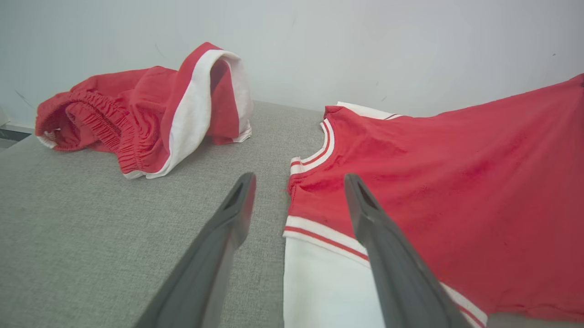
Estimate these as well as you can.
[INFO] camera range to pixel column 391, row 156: 28.5 cm
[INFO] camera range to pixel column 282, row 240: 18.1 cm
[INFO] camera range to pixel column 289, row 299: 15.0 cm
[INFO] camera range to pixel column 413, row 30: 49.1 cm
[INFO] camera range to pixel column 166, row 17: 49.0 cm
